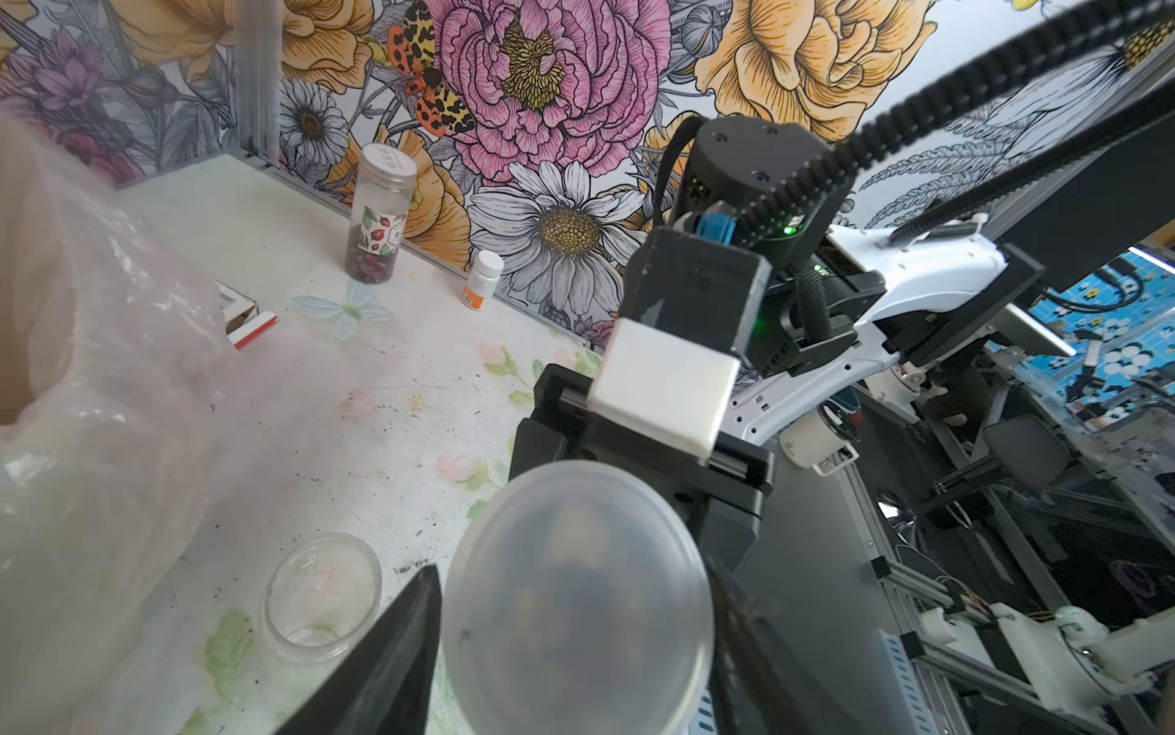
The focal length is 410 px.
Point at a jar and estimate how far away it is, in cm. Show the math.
Location: (385, 179)
Opposite edges: (371, 283), (390, 146)
Size in the image = sqrt((390 - 371)^2 + (283 - 146)^2) = 138 px
Real size ≈ 17.3 cm
Depth = focal length * real size / size in the image = 410 * 17.3 / 138 = 51.4 cm
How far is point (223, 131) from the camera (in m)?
0.636
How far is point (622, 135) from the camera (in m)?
0.609
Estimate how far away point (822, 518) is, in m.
0.751
